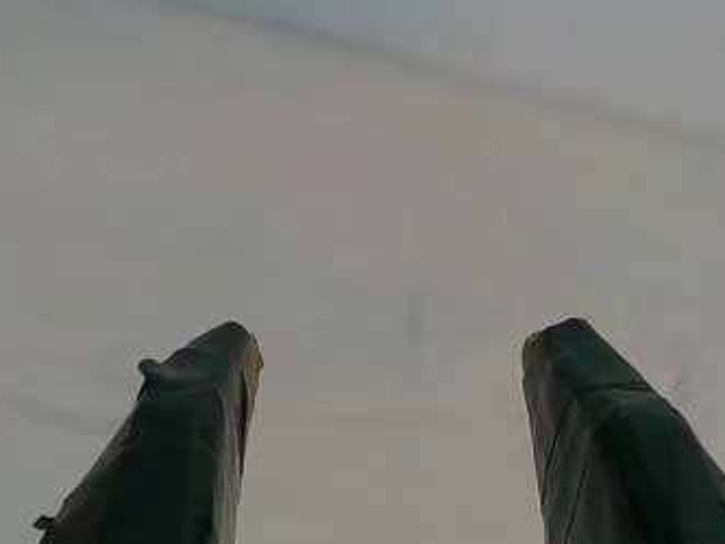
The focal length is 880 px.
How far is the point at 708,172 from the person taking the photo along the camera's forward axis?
81.0 centimetres

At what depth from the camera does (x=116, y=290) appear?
0.432 meters

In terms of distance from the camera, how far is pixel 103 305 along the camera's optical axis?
419 millimetres

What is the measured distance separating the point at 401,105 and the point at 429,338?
357mm

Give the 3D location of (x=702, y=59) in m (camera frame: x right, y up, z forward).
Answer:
(0.319, 0.201, 0.853)

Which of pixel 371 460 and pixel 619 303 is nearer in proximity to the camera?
pixel 371 460

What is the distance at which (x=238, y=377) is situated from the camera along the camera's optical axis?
9.0cm

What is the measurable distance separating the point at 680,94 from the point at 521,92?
0.149 meters

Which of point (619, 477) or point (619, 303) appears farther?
point (619, 303)

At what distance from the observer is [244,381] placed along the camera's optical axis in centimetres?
9.5

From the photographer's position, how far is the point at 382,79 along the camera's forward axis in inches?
32.14

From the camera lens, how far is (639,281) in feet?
1.930

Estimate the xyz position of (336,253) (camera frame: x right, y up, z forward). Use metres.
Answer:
(-0.016, 0.011, 0.517)

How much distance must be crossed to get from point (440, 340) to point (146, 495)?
1.318 ft

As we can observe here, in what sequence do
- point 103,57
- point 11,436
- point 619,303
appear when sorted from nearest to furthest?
1. point 11,436
2. point 619,303
3. point 103,57

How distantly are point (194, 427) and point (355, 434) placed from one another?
313 mm

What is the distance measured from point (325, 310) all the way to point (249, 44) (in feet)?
1.407

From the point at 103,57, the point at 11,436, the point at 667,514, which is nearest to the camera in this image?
the point at 667,514

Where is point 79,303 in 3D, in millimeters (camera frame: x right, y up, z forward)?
(-135, -15, 414)

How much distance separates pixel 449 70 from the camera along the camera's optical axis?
0.876 meters

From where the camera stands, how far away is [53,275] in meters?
0.429

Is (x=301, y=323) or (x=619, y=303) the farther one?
(x=619, y=303)

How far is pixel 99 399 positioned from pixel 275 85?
44.5cm
